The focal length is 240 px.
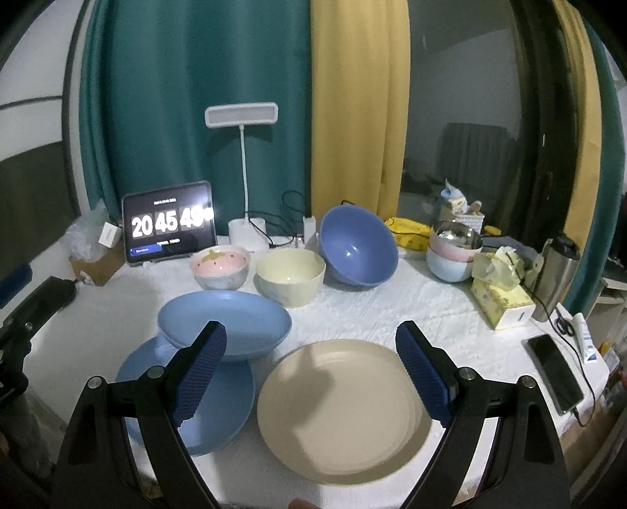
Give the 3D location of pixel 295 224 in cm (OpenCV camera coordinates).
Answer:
(-4.2, -8.4, 65.2)

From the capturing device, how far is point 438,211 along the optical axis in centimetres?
59.2

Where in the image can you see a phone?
[553,372]

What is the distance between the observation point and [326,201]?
0.584m

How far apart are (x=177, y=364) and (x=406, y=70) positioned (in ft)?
2.033

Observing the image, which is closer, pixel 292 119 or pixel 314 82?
pixel 314 82

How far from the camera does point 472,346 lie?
11.52 inches

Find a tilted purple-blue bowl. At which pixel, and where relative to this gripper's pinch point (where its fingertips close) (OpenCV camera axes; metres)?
(358,244), offset (0.098, -0.059, 0.371)

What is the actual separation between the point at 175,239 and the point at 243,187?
0.214 meters

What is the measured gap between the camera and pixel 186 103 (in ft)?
1.545

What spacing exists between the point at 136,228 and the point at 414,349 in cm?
63.1

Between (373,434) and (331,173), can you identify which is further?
(331,173)

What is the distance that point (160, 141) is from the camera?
1.628 feet

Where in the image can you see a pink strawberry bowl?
[221,268]

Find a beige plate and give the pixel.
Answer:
[340,407]

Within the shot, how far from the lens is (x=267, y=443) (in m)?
0.180

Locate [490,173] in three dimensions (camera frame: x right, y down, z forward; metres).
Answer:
(0.924, -0.422, 0.936)

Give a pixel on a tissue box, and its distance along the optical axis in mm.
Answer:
(499, 302), 305 mm

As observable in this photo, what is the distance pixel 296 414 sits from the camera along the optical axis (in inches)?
9.04

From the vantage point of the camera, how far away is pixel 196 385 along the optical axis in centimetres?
7.4

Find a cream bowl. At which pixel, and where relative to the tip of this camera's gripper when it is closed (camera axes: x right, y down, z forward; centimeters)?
(291,275), offset (-3.9, 0.3, 33.2)

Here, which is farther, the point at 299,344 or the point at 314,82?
the point at 314,82

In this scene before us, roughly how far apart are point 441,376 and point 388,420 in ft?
0.683
